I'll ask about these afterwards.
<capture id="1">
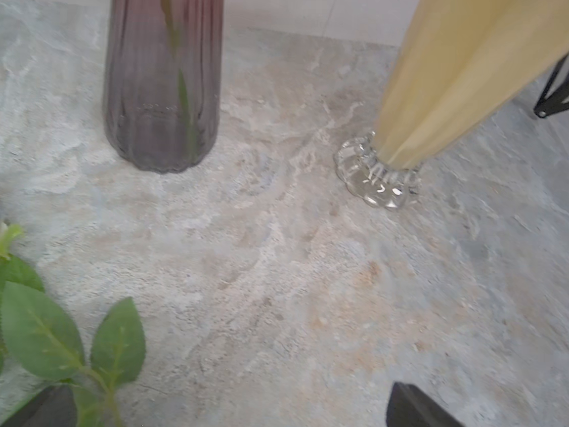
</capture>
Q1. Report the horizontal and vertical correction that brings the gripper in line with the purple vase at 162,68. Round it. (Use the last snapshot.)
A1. 0.05 m to the left, 0.06 m up

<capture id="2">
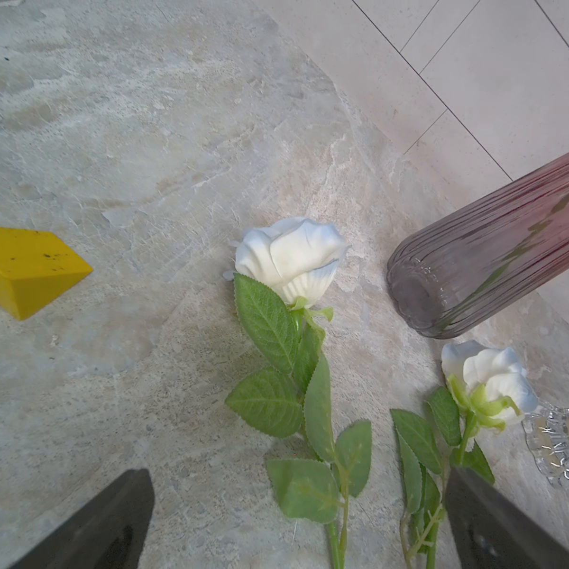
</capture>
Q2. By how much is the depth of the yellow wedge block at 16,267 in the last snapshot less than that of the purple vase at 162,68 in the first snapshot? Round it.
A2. 0.11 m

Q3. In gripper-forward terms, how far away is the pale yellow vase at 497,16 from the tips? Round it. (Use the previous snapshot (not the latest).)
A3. ~0.16 m

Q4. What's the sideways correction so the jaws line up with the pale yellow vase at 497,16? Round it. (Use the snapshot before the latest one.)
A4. 0.15 m to the right

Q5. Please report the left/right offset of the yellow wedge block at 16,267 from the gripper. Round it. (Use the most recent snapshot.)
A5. 0.11 m to the left

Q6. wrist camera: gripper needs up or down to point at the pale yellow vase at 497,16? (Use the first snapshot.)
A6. up

